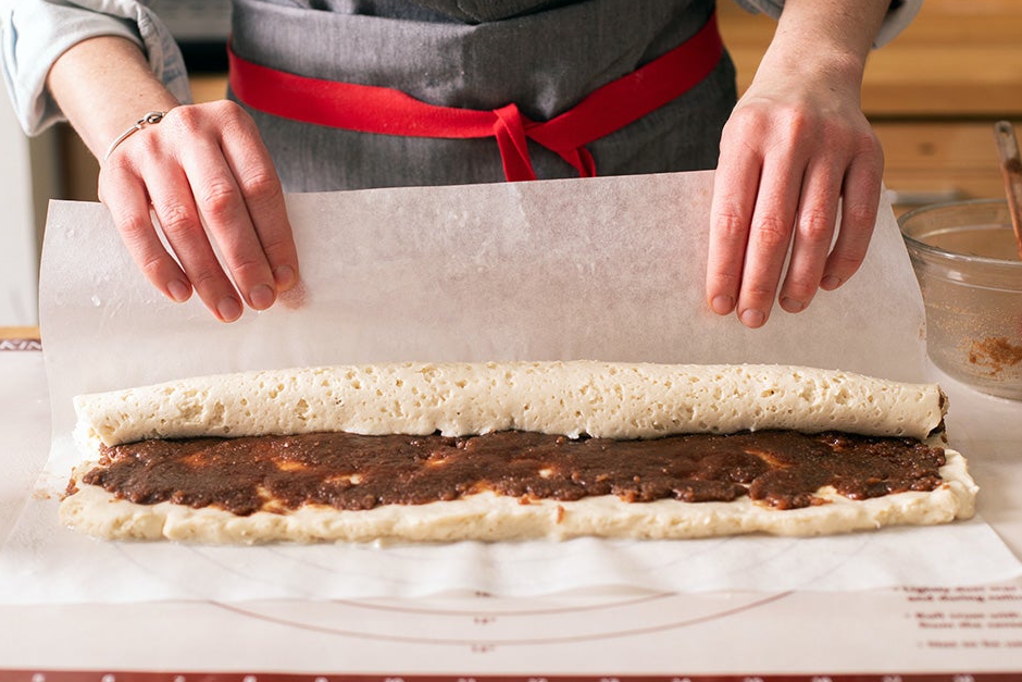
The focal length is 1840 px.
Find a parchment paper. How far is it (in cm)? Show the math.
Position in the image: (469, 313)
Endpoints: (53, 383), (922, 375)
Span in pixels = √((922 - 53)² + (383 - 375)²) = 869 px
Real span ≈ 40.9 cm
Distance from the camera = focal length · real span / span in pixels = 1840 · 40.9 / 869 = 86.6 cm
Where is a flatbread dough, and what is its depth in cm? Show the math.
Position in the image: (510, 407)
Endpoints: (86, 453), (941, 439)
Span in pixels = √((941 - 86)² + (453 - 439)²) = 855 px
Real span ≈ 38.8 cm
Distance from the camera = focal length · real span / span in pixels = 1840 · 38.8 / 855 = 83.5 cm
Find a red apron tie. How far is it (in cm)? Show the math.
Position in the image: (483, 124)
Endpoints: (236, 97), (710, 73)
Span in pixels = √((710 - 236)² + (97 - 73)²) = 475 px
Real span ≈ 25.4 cm
Distance from the camera = focal length · real span / span in pixels = 1840 · 25.4 / 475 = 98.4 cm
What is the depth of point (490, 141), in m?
0.981
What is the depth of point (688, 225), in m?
0.865
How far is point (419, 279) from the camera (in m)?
0.864
